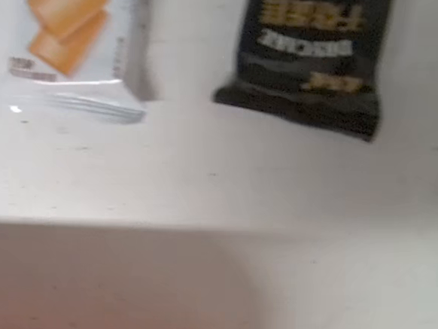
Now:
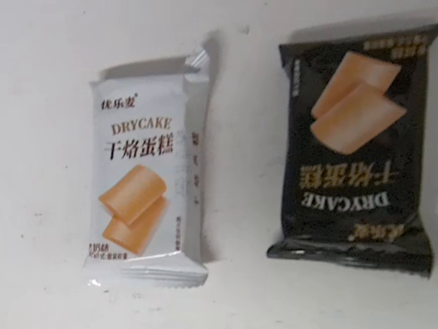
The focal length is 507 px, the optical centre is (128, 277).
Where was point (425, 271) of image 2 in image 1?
[368, 134]
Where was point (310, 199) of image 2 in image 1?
[269, 37]
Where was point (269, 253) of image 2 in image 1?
[215, 96]
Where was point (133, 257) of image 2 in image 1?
[62, 80]
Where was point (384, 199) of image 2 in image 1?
[348, 48]
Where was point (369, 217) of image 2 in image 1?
[327, 66]
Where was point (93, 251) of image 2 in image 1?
[14, 66]
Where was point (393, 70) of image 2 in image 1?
out of view
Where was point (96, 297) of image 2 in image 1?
[13, 126]
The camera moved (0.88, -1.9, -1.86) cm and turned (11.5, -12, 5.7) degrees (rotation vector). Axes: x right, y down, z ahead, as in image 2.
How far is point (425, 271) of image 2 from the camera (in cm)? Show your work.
In image 1: (368, 134)
Lens distortion: small, but non-square pixels can throw off triangulation
Depth ≈ 17.1 cm
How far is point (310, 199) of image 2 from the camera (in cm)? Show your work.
In image 1: (269, 37)
Lens distortion: small, but non-square pixels can throw off triangulation
Depth ≈ 17.9 cm
